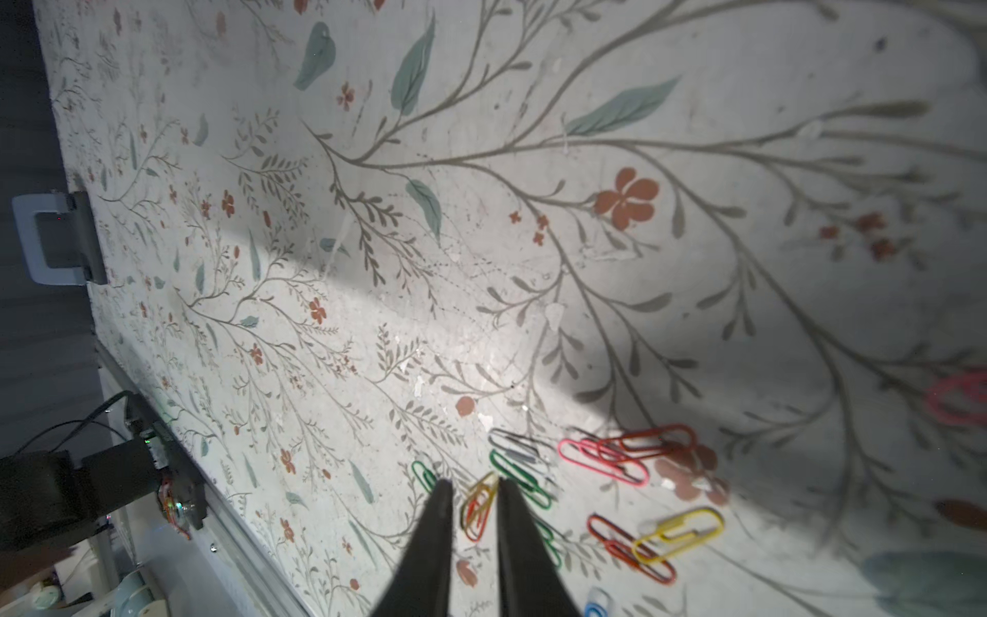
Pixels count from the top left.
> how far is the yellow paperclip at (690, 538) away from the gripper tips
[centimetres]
The gap is 6.5 centimetres.
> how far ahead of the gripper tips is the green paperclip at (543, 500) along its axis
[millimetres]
Approximately 23 millimetres.
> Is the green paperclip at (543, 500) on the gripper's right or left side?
The green paperclip at (543, 500)? right.
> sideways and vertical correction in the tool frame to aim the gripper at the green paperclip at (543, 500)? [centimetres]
The gripper should go 2.4 centimetres to the right and 3.2 centimetres down.
